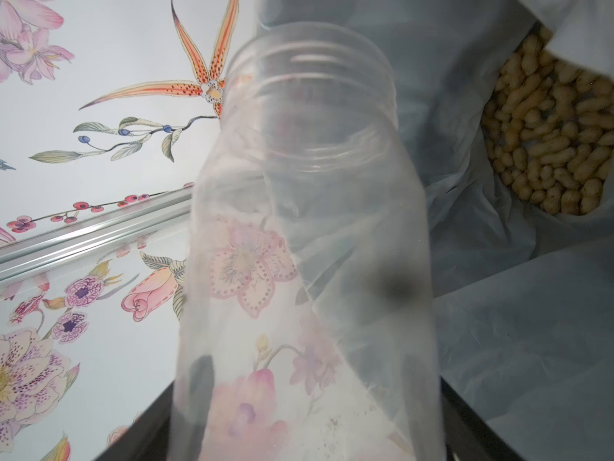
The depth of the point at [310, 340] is 0.057 metres.
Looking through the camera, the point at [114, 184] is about 0.346 metres away.
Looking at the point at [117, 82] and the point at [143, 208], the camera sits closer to the point at [117, 82].
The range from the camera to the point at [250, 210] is 0.080 metres.
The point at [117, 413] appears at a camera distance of 0.309 metres.
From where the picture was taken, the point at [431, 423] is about 0.073 metres away.
